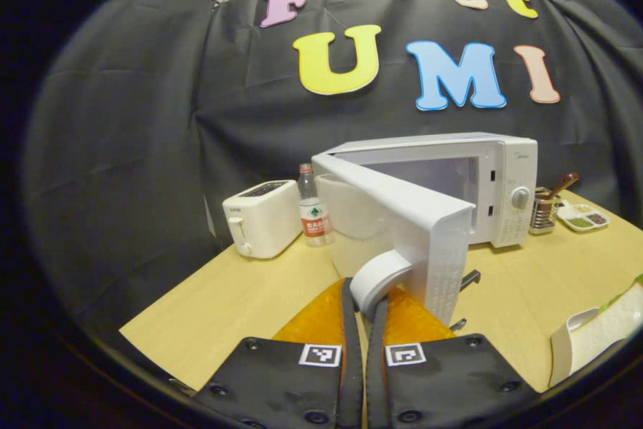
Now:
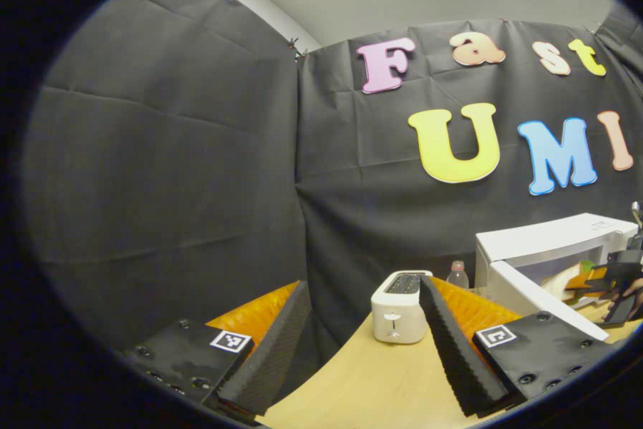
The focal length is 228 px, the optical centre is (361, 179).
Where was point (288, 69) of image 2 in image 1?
[202, 17]
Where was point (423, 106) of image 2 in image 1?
[311, 32]
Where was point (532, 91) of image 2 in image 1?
[433, 18]
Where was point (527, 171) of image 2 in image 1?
[414, 86]
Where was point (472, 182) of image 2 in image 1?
[349, 94]
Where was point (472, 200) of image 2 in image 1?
[352, 113]
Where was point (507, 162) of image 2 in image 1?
[391, 77]
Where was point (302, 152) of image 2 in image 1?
[201, 84]
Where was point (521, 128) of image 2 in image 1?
[409, 46]
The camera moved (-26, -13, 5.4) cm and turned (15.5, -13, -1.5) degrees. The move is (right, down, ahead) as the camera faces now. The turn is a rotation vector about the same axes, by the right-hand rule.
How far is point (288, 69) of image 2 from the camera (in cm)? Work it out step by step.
In image 1: (202, 17)
Lens distortion: too large to triangulate
Estimated depth ≈ 100.1 cm
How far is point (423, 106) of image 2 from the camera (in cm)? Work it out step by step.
In image 1: (311, 32)
Lens distortion: too large to triangulate
Estimated depth ≈ 86.1 cm
